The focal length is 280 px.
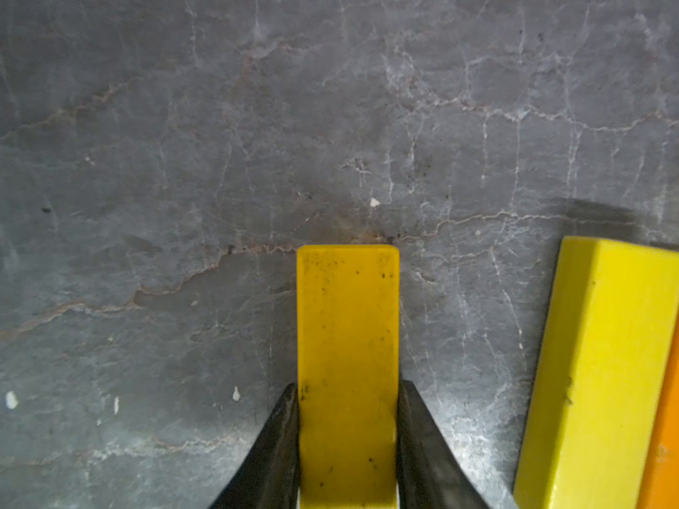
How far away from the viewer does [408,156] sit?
0.092m

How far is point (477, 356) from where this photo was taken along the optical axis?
98 millimetres

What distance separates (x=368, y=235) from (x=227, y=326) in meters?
0.055

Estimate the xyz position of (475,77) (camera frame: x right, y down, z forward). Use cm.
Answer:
(4.5, -5.4, 9.0)

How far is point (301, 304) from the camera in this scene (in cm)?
7.7

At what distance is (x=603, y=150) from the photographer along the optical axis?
91 millimetres

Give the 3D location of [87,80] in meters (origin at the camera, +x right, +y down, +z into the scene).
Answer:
(-0.079, -0.051, 0.090)

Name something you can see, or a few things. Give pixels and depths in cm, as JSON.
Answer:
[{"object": "flat yellow wooden block", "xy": [347, 317], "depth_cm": 7.7}]

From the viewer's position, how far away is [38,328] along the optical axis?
97mm

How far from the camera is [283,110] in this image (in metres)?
0.091

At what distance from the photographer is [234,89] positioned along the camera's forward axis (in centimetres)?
9.0

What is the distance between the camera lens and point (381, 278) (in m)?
0.076

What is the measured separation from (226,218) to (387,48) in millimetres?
73

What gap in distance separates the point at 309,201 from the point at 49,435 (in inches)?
4.46

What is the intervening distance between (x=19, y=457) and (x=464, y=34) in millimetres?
197
